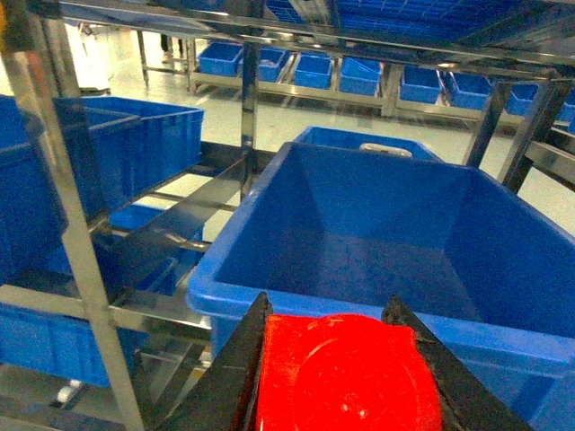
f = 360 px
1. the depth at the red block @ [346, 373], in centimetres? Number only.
6.5
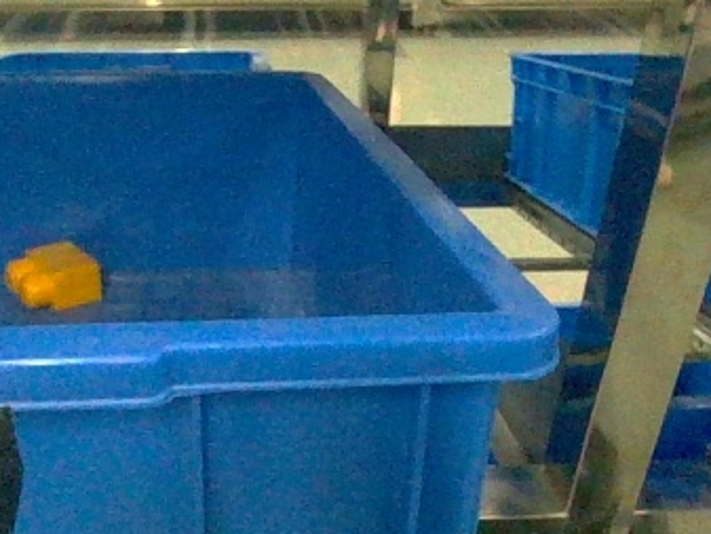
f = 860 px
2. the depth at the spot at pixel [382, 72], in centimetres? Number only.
107.3
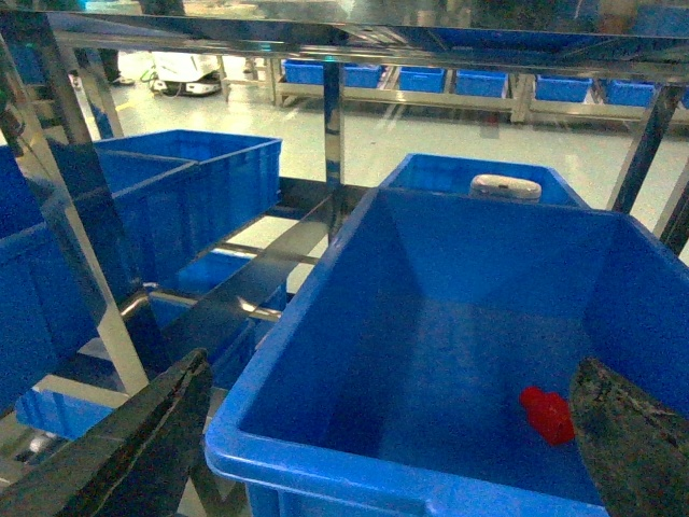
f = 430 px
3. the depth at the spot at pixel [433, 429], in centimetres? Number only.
45.2
